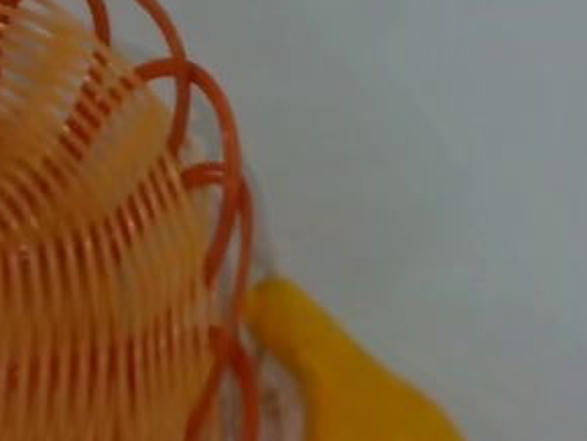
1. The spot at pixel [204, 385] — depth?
0.241 m.
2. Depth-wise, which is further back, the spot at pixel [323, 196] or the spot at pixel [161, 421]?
The spot at pixel [323, 196].
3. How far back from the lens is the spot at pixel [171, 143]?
0.263 m.
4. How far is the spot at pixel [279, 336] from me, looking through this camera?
0.253 m.
